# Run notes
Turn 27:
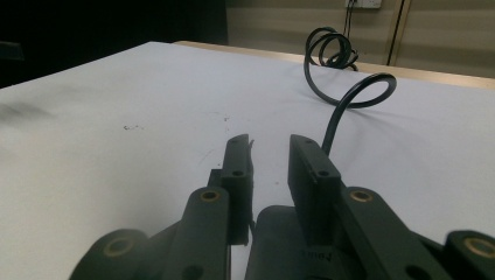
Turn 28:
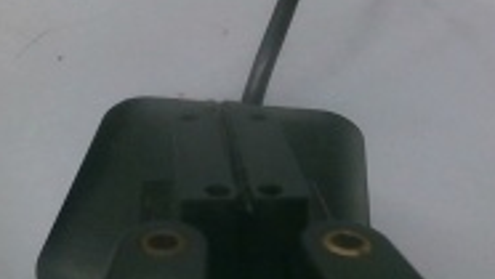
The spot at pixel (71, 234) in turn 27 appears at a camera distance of 19.7 cm.
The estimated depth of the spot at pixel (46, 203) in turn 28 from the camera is 18.8 cm.
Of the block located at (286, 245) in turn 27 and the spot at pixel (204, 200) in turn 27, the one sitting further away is the block located at (286, 245) in turn 27.
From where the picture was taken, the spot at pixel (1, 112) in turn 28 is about 22.2 cm away.
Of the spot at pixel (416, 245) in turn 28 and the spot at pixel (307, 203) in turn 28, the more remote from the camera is the spot at pixel (416, 245) in turn 28.
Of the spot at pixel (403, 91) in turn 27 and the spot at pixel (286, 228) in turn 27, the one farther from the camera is the spot at pixel (403, 91) in turn 27.
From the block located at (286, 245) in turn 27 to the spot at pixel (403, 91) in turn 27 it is 32.7 cm.
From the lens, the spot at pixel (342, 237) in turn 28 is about 7.5 cm away.
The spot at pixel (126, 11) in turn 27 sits 98.1 cm from the camera.
